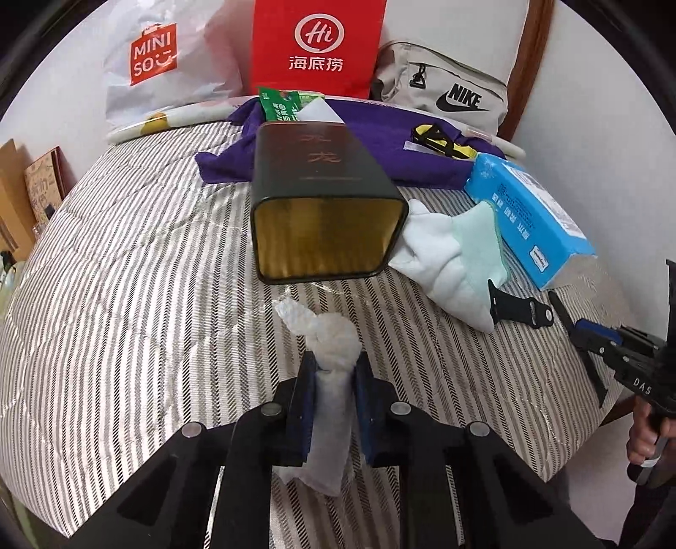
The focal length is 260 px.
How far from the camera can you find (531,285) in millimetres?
193

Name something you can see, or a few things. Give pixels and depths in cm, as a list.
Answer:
- foam wrap [332,372]: 11.4 cm
- open tin [325,237]: 13.3 cm

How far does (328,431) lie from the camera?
104 mm

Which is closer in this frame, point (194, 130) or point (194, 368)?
point (194, 368)

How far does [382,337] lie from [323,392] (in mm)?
51

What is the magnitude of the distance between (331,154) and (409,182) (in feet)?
0.458

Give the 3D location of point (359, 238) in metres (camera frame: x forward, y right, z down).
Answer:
(0.138, 0.014, -0.030)

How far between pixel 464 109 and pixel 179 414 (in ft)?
2.096

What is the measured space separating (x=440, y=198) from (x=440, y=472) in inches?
10.32

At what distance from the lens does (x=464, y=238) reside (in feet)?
0.490

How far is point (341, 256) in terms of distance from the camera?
0.486 feet

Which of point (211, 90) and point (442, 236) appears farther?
point (211, 90)

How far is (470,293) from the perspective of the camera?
153mm

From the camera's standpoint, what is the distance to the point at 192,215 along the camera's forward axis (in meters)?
0.186

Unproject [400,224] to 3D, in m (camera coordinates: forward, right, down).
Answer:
(0.135, 0.036, -0.038)

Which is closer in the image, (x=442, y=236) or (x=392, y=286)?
(x=442, y=236)

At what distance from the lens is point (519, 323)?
0.166m

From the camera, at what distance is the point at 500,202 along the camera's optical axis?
216 millimetres
